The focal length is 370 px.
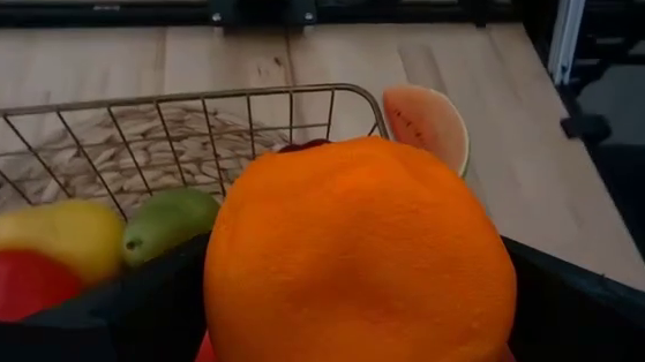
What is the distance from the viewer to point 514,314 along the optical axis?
0.270ft

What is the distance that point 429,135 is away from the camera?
38.4cm

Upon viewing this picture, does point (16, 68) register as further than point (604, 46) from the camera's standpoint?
No

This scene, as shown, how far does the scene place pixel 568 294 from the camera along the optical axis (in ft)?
0.24

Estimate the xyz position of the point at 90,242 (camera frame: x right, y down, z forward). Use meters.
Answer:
(-0.156, 0.042, 0.249)

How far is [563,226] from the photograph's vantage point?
0.39 m

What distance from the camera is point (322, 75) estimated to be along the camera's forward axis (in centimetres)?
43.8

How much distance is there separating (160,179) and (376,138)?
0.31 meters

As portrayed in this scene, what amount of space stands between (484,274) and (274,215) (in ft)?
0.15

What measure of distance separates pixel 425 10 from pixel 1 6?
0.49m

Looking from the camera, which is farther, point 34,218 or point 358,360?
point 34,218

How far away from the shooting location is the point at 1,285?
0.19 meters

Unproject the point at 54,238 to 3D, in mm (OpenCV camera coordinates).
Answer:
(-170, 36, 235)

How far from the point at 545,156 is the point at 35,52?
0.58m

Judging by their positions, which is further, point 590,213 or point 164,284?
point 590,213

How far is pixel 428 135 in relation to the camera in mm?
384

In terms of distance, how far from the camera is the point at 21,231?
8.74 inches

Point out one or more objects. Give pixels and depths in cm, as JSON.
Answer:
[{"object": "yellow fruit", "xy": [44, 235], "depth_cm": 23.0}, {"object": "orange", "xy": [353, 263], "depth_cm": 7.3}]
